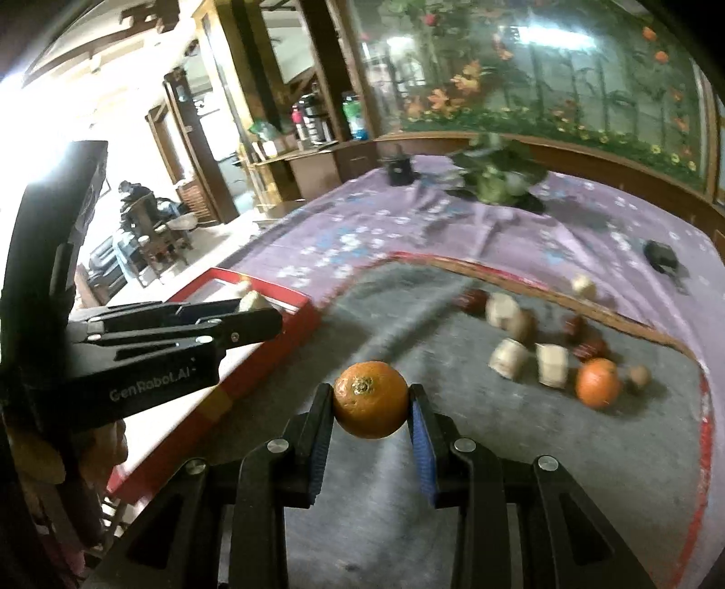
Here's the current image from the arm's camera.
Operator: Which is further off, the grey mat seen at (x=521, y=430) or the spot at pixel (x=231, y=408)?
Robot: The spot at pixel (x=231, y=408).
Operator: Which is further off, the spot at pixel (x=563, y=453) or the spot at pixel (x=519, y=205)?
Robot: The spot at pixel (x=519, y=205).
Operator: Which is further off, the spot at pixel (x=358, y=140) or the spot at pixel (x=575, y=475)?
Robot: The spot at pixel (x=358, y=140).
Operator: Which is further off, the spot at pixel (x=309, y=88) or the spot at pixel (x=514, y=483)?
Robot: The spot at pixel (x=309, y=88).
Operator: What's the 3D distance the spot at pixel (x=309, y=88) to the grey mat seen at (x=521, y=430)?
Robot: 227.7 cm.
Operator: Distance of the spot at pixel (x=358, y=140) relative to the spot at pixel (x=519, y=205)?
Robot: 136.2 cm.
